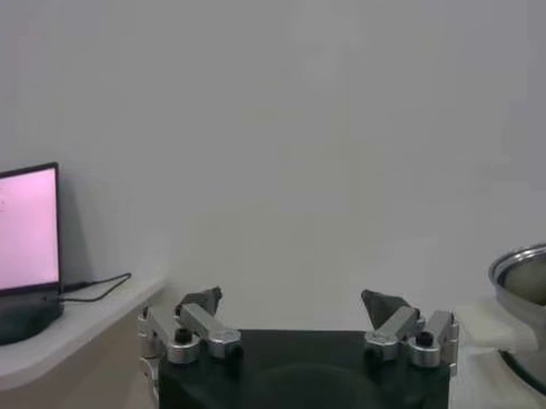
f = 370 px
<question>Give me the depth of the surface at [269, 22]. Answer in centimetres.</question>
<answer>Maybe 63.6 centimetres.</answer>
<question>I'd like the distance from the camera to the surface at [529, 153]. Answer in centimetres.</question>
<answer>Looks like 58.9 centimetres.</answer>
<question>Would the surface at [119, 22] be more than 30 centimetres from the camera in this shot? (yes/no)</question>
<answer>Yes.</answer>
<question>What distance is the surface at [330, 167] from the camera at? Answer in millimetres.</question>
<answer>645 millimetres, roughly.</answer>
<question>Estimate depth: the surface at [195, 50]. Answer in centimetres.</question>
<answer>The surface at [195, 50] sits about 66.2 centimetres away.</answer>
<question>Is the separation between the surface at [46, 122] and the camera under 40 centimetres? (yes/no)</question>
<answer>No.</answer>
